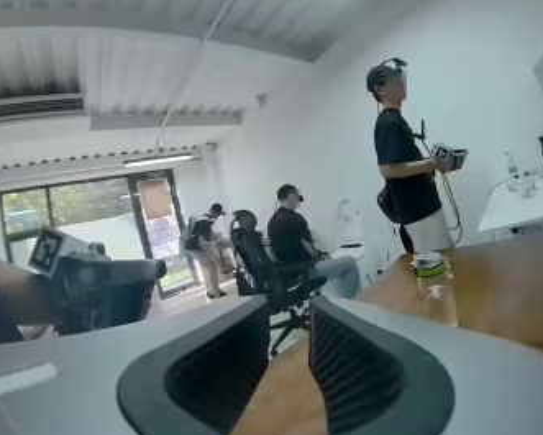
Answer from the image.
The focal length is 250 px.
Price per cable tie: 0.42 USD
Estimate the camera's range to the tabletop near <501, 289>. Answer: The depth is 0.47 meters.
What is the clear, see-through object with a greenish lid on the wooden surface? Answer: A bottle or jar
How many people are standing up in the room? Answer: Two people
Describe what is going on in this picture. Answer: The view looks past a pair of dark gripper jaws into a bright room with white walls and a corrugated ceiling. Some people are standing and another is seated, with wooden and white work surfaces nearby. Large windows and a door at the back let in daylight.
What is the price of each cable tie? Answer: Each cable tie costs 0.42 USD.
